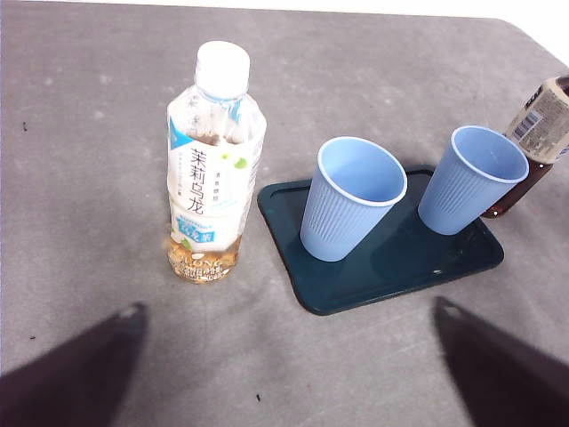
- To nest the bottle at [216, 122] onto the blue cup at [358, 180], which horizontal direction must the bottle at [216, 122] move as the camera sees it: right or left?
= right
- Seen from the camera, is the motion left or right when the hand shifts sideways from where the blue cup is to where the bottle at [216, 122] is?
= left
